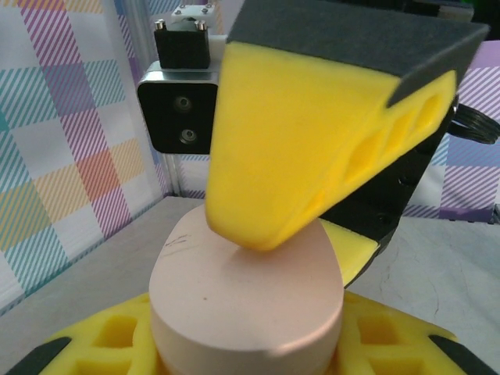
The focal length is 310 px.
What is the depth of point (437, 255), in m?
0.471
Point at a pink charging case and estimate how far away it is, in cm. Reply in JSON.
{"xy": [245, 313], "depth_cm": 5.1}
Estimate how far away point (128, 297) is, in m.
0.467
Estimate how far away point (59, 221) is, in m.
0.569
